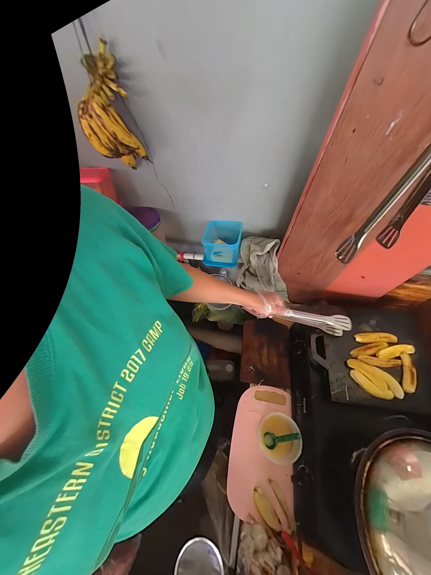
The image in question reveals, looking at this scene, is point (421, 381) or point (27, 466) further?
point (421, 381)

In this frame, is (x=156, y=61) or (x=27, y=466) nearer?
(x=27, y=466)

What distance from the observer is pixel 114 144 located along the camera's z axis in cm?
47.8

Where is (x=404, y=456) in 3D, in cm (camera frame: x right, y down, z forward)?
(40.5, 36.1, 42.5)

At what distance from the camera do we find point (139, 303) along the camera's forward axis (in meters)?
0.252

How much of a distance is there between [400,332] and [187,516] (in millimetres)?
1277

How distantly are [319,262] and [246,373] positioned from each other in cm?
45.1

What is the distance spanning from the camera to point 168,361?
0.909ft

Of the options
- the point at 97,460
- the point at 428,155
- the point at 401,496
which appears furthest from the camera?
the point at 401,496

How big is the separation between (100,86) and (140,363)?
1.939 ft

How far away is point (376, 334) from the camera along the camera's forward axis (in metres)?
0.613

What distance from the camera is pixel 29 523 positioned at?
0.151 m

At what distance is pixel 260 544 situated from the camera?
0.471 m

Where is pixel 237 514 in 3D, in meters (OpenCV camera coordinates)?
(0.060, 0.620, 0.544)

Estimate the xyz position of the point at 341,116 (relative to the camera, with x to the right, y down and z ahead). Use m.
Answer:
(0.200, -0.271, 0.315)

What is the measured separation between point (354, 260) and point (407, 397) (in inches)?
15.35

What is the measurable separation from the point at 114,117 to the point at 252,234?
50.4 centimetres

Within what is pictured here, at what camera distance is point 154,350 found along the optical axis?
0.259m

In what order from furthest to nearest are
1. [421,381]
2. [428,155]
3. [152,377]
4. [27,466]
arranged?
[421,381] > [428,155] > [152,377] > [27,466]

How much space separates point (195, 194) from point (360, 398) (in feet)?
2.619

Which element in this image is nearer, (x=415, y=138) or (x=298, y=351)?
(x=415, y=138)

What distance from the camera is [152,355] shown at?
254 millimetres

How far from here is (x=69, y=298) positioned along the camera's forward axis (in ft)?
0.608
